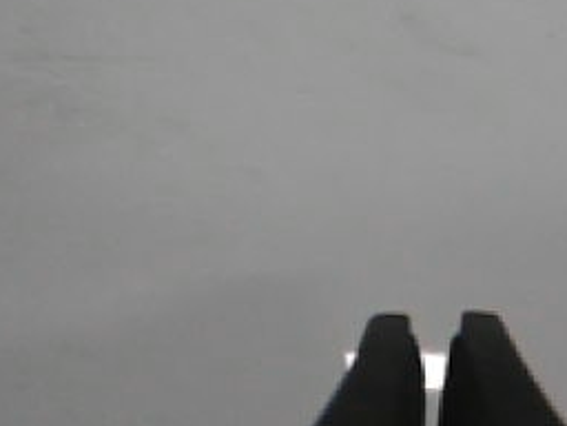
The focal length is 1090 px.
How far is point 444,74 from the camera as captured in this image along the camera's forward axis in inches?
7.52

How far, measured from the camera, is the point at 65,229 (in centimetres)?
18.6

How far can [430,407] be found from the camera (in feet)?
0.605

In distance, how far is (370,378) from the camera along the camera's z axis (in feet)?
0.324

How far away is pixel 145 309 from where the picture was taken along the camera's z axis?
187mm

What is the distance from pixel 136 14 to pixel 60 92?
0.058ft

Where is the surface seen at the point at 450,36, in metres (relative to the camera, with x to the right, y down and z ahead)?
(0.030, -0.031, 0.191)

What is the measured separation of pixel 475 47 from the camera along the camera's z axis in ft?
0.628

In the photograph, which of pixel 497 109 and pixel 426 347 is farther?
pixel 497 109

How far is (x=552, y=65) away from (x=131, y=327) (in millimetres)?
85

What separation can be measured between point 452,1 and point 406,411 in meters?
0.114

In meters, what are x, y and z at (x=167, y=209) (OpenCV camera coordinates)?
(-0.019, -0.001, 0.187)

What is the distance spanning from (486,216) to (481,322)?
82 mm

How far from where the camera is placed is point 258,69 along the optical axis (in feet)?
0.619

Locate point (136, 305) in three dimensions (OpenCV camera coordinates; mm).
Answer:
(-23, 15, 187)

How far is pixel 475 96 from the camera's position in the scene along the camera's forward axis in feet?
0.627

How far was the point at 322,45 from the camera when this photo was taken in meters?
0.190

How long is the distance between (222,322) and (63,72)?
0.049 m

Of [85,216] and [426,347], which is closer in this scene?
[426,347]

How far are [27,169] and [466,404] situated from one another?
11.0 centimetres
